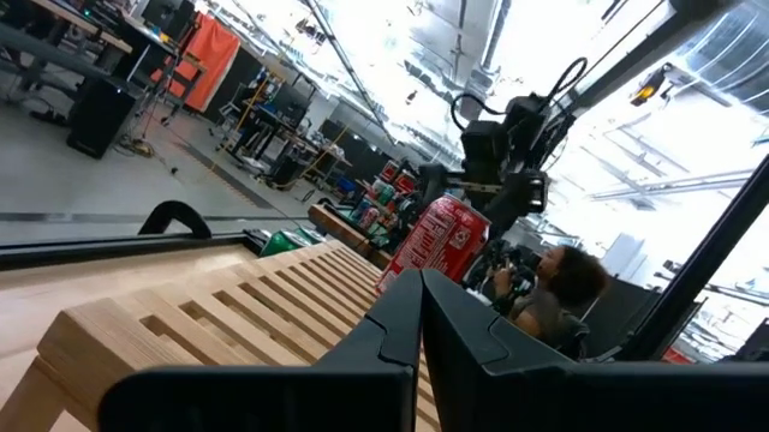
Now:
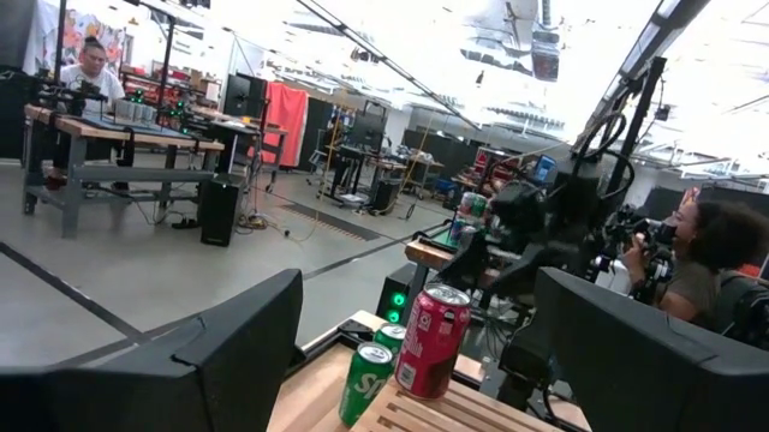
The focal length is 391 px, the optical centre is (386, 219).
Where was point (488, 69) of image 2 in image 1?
[421, 90]
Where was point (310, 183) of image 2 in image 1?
[212, 133]
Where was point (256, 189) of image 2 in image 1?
[151, 116]
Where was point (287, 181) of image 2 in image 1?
[187, 123]
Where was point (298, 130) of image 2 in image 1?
[218, 75]
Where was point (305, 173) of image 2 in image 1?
[210, 123]
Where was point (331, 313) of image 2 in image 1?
hidden
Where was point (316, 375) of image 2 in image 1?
[213, 257]
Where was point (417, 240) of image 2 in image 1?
[322, 205]
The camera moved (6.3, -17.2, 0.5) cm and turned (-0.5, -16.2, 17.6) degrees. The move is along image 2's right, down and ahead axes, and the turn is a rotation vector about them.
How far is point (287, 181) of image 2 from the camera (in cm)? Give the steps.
Match in image 1: (187, 123)
Lens distortion: small
With the camera's turn undone = (187, 123) rotated by (0.5, 16.2, -17.6) degrees = (292, 172)
Shift in y = 172 - 181 = -9 px, too small to triangulate
Depth by eye ~ 626.2 cm
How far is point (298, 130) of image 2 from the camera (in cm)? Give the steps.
Match in image 1: (218, 75)
Lens distortion: small
With the camera's turn undone = (218, 75) rotated by (0.5, 16.2, -17.6) degrees = (304, 121)
Shift in y = 121 - 130 = -9 px, too small to triangulate
Depth by eye ~ 577.1 cm
